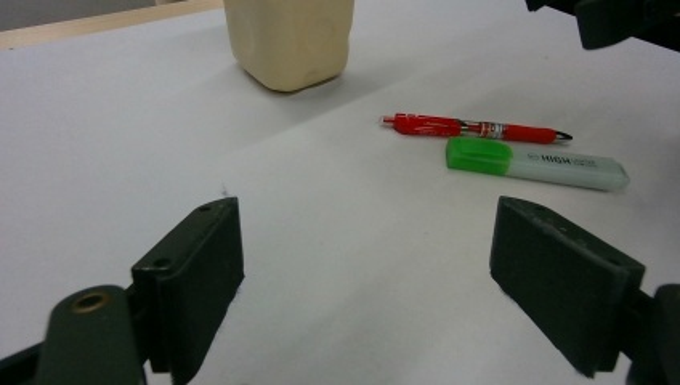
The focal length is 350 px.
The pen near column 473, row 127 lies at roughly 26.5cm from the camera.
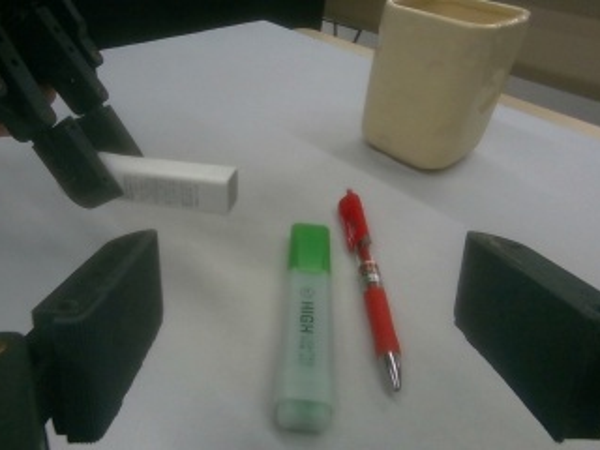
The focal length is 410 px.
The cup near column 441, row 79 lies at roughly 28.2cm from the camera.
